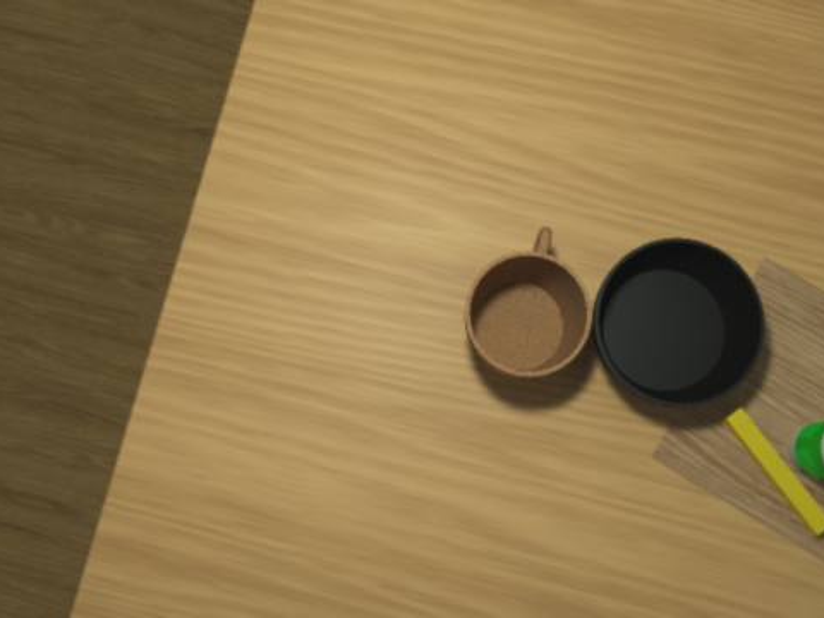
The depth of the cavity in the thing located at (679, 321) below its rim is 5.3 centimetres.
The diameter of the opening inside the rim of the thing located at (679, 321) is 13.1 centimetres.
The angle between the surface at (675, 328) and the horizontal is 0°.
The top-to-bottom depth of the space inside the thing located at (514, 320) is 7.7 centimetres.
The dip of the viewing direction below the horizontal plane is 82°.
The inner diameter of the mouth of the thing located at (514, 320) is 9.2 centimetres.
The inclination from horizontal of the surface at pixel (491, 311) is 0°.
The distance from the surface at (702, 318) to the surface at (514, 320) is 16.3 centimetres.
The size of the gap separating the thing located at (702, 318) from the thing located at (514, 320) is 0.7 centimetres.
